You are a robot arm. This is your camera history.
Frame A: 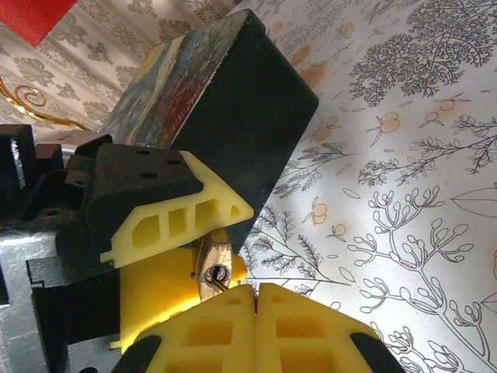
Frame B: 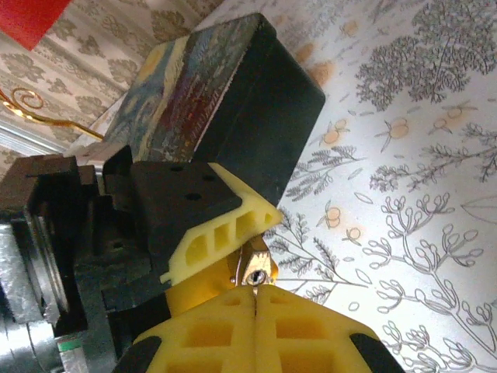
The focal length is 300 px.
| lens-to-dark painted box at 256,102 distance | 191 millimetres |
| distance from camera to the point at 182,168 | 133 millimetres |
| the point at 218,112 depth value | 177 millimetres |
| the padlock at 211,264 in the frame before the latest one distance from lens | 117 millimetres |
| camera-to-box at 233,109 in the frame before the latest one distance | 183 millimetres |
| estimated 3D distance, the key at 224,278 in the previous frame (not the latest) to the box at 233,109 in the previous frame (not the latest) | 103 millimetres |
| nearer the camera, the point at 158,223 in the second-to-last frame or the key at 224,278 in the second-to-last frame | the point at 158,223 in the second-to-last frame |
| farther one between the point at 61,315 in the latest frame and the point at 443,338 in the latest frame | the point at 443,338 in the latest frame |
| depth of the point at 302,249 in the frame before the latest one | 184 millimetres |
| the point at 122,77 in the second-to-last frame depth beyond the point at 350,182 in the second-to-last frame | 423 millimetres |
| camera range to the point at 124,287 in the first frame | 121 millimetres |
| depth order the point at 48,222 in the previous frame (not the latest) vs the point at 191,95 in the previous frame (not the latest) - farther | the point at 191,95 in the previous frame (not the latest) |
